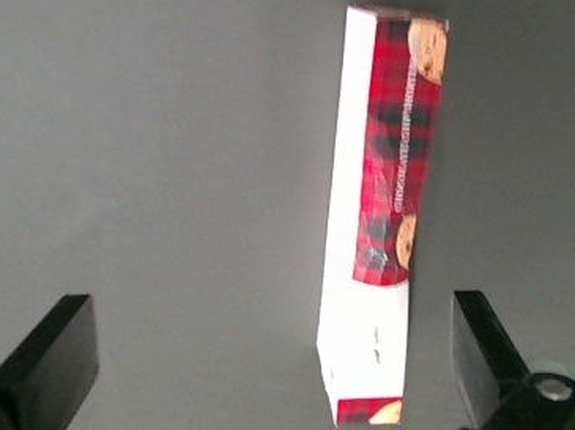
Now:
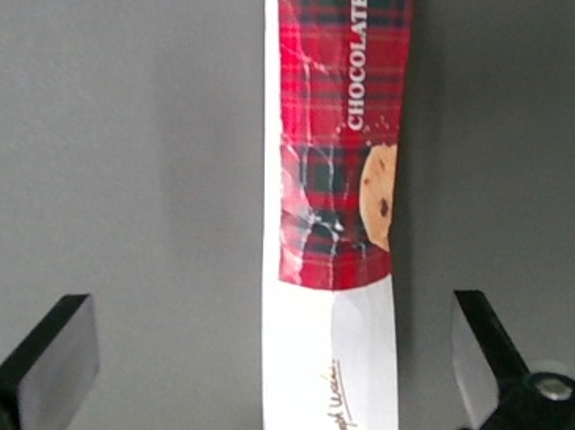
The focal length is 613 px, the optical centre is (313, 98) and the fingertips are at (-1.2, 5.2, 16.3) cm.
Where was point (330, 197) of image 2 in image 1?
[382, 242]
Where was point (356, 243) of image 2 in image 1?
[393, 265]
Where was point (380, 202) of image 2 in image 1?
[406, 244]
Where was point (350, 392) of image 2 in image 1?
[385, 339]
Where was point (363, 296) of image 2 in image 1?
[394, 290]
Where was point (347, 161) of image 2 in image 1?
[392, 225]
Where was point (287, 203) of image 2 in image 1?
[359, 243]
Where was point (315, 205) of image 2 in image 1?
[374, 245]
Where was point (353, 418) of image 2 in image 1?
[383, 351]
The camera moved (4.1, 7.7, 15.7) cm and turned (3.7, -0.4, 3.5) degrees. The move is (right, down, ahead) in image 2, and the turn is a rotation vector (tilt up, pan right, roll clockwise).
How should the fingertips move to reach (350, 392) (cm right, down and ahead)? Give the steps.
Same point in image 1: (385, 339)
Lens distortion: small
Corrected for the turn = (385, 339) rotated by (-3.7, 0.4, -3.5) degrees = (408, 381)
Shift in x = 408 - 350 = 58 px
Pixels from centre = 408 - 313 = 95 px
Depth = (focal length · move right - pixels from centre · move ahead) / shift = (613 · 4.1 - 95 · 15.7) / 58 = (2513.3 - 1491.5) / 58 = 1021.8 / 58 = 17.6 cm
Right of the camera = (x - centre x) · depth / focal length = (350 - 313) · 17.6 / 613 = 1.1 cm
Down from the camera = (y - centre y) · depth / focal length = (392 - 98) · 17.6 / 613 = 8.4 cm
Offset = (right, down, depth) - fingertips = (1.1, 8.4, 17.6) - (-1.2, 5.2, 16.3) = (2.3, 3.2, 1.3) cm
Is that point where the fingertips would close? no
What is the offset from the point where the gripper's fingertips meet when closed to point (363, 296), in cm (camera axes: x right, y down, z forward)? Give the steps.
Same point in image 1: (394, 290)
Lens distortion: small
Corrected for the turn = (394, 290) rotated by (-3.7, 0.4, -3.5) degrees = (413, 329)
Shift in x = 413 - 363 = 50 px
Pixels from centre = 413 - 313 = 100 px
Depth = (focal length · move right - pixels from centre · move ahead) / shift = (613 · 4.1 - 100 · 15.7) / 50 = (2513.3 - 1570) / 50 = 943.3 / 50 = 18.9 cm
Right of the camera = (x - centre x) · depth / focal length = (363 - 313) · 18.9 / 613 = 1.5 cm
Down from the camera = (y - centre y) · depth / focal length = (296 - 98) · 18.9 / 613 = 6.1 cm
Offset = (right, down, depth) - fingertips = (1.5, 6.1, 18.9) - (-1.2, 5.2, 16.3) = (2.7, 0.9, 2.6) cm
Is that point where the fingertips would close? no
